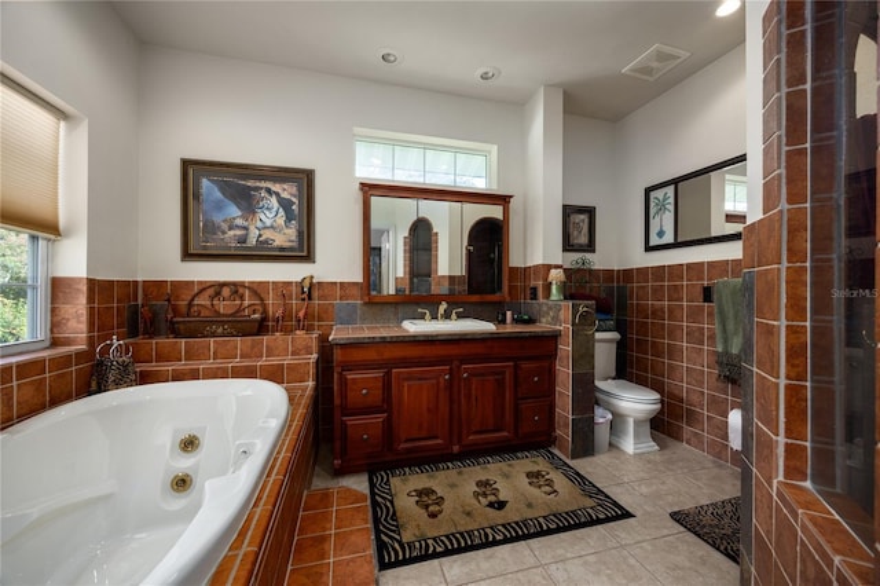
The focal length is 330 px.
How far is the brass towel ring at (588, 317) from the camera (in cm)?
222.9
